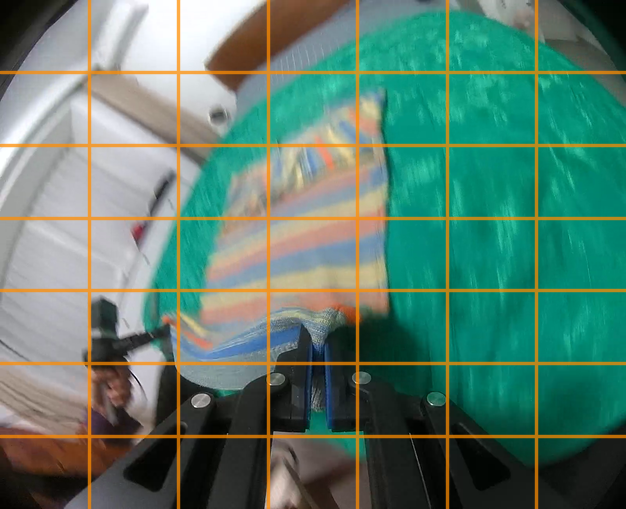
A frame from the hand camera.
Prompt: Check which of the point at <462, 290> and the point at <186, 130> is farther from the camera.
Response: point at <186, 130>

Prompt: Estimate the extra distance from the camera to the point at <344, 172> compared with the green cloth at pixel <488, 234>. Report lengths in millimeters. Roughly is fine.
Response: 137

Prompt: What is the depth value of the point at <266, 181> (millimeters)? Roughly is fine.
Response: 433

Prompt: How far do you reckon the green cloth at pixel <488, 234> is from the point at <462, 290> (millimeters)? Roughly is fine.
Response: 49

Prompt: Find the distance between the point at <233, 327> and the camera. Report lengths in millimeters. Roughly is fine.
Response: 304

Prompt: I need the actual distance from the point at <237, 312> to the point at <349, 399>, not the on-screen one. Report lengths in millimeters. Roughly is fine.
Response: 268

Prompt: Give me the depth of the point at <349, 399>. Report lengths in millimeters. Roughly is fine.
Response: 76

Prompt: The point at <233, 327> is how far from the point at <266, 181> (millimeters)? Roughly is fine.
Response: 278

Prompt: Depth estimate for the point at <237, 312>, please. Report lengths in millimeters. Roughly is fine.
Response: 314

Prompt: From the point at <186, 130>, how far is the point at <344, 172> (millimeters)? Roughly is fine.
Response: 2490

